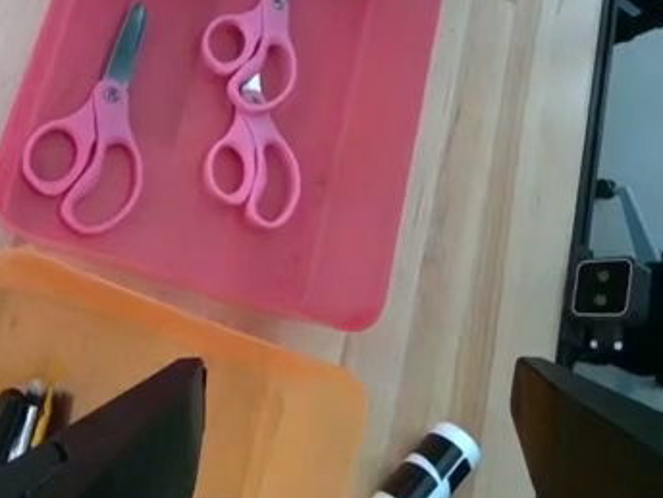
Subtracting the depth of the spot at pixel column 187, row 483 from that of the white-and-black bottle located at column 415, row 497 gives 10.2 inches.
The z-distance from the camera to the spot at pixel column 544, row 242 is 19.0 inches.
Looking through the camera, the spot at pixel column 284, row 371 is about 13.7 inches away.
The spot at pixel column 243, row 468 and the white-and-black bottle located at column 415, row 497 sit about 4.0 inches from each other.
The spot at pixel column 187, row 483 and the spot at pixel column 372, row 396 are 11.7 inches apart.
Along the camera's viewing axis, the spot at pixel column 243, row 468 is 13.1 inches out.
Measured in 3D, the distance from the spot at pixel column 284, row 371 to the spot at pixel column 567, row 410 is 10.6 inches.
From the viewpoint, the spot at pixel column 515, row 444 is farther than the spot at pixel column 567, row 410 by approximately 14.0 inches.
